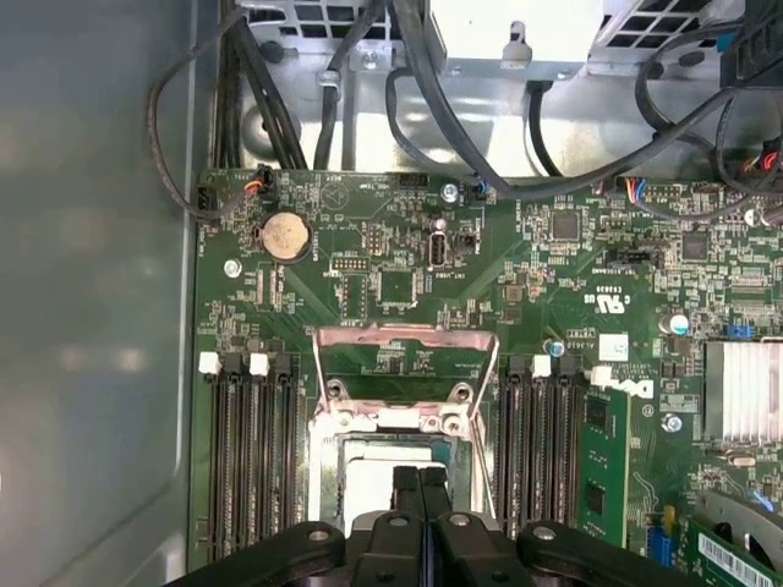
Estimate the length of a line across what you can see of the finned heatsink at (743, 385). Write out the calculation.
True size ≈ 4.1 cm
Opposite edges: (743, 341), (743, 440)
Apparent size = 440 − 341 = 99 px
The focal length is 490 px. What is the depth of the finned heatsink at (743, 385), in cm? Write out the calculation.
Distance = focal length × true size ÷ apparent size = 490 × 4.1 ÷ 99 = 20.3 cm
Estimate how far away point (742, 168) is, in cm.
21.1
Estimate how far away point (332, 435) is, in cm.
20.8
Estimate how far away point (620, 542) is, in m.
0.178
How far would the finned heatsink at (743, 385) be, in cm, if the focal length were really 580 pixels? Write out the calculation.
Distance = focal length × true size ÷ apparent size = 580 × 4.1 ÷ 99 = 24.0 cm
